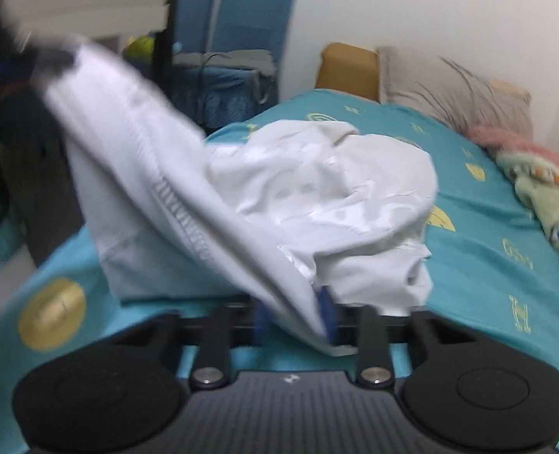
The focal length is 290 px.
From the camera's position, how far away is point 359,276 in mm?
154

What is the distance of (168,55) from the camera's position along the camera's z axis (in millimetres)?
627

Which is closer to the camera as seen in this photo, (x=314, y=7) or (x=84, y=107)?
(x=84, y=107)

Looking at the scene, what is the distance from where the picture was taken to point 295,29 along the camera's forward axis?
1.056 meters

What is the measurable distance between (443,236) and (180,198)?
31.4 centimetres

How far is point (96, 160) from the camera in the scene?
115mm

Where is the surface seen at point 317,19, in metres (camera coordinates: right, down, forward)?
(0.153, -0.894, 0.997)

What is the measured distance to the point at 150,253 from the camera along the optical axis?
0.146 metres

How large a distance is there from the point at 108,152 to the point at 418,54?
1100mm

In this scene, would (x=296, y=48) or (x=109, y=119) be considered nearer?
(x=109, y=119)

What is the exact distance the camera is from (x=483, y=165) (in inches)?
24.94

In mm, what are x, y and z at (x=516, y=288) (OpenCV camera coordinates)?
(317, 84, 282)

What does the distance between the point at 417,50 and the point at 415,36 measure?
125 millimetres

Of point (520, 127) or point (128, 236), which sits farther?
point (520, 127)

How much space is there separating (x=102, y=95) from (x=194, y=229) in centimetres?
9.1

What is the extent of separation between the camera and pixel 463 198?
1.338 ft

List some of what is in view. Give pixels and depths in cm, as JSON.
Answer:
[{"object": "teal cover", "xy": [493, 217], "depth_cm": 41.4}]

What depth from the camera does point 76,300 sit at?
0.181 meters
